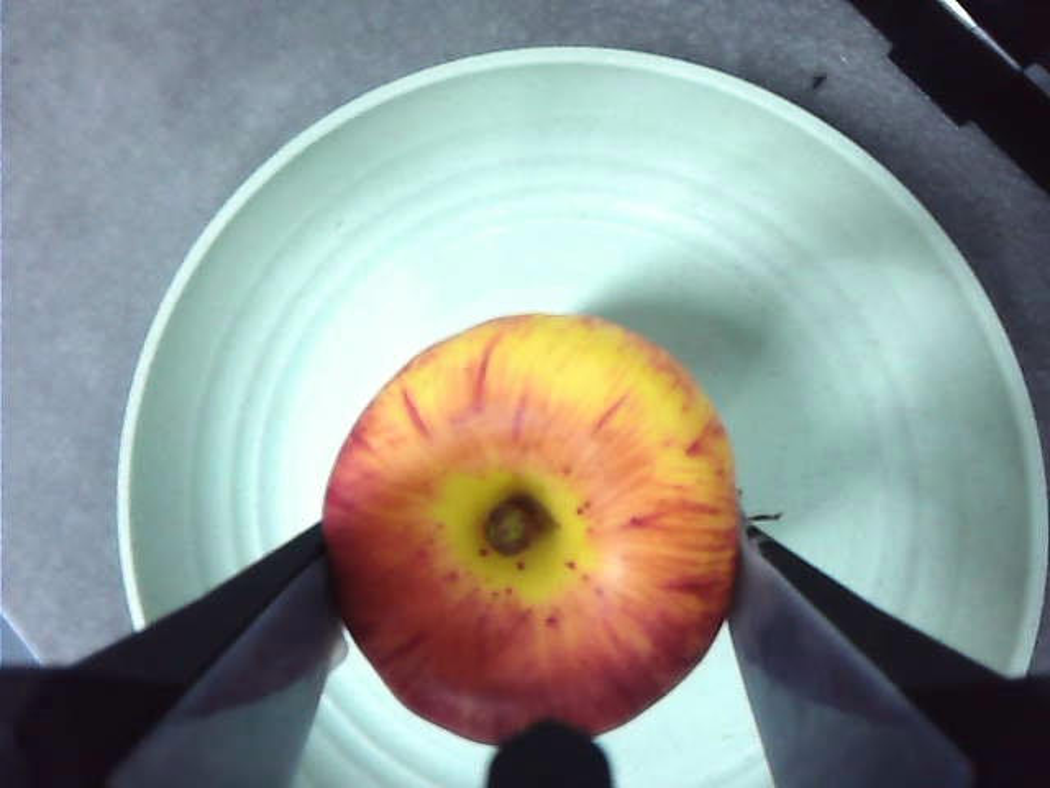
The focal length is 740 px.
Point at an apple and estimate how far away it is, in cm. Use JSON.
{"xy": [530, 499], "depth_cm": 11.0}
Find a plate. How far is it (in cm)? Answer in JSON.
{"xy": [647, 192], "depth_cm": 17.5}
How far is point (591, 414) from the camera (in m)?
0.108
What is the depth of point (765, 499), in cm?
17.6
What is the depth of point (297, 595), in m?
0.101
